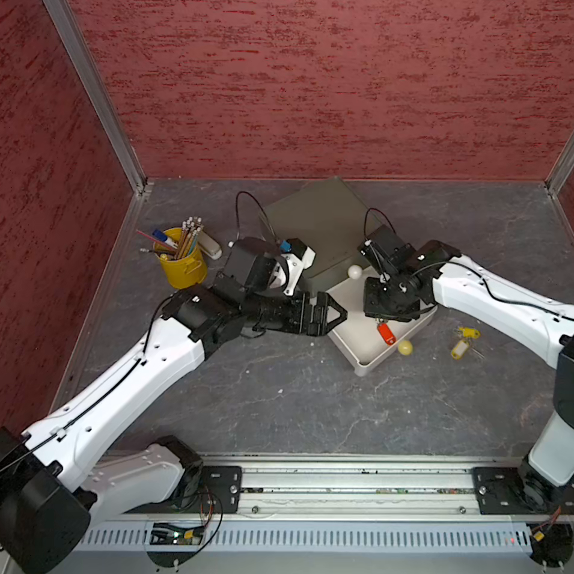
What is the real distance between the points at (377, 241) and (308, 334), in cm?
17.6
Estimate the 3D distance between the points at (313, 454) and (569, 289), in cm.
69.3
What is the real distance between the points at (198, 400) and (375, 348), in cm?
36.2
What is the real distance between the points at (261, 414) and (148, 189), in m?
0.723
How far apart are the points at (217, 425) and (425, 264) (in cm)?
52.6
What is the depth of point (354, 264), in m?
0.837
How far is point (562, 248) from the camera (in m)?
1.098
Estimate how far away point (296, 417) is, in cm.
83.7
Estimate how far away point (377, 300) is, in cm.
77.3
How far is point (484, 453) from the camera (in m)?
0.802
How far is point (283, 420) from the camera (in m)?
0.831
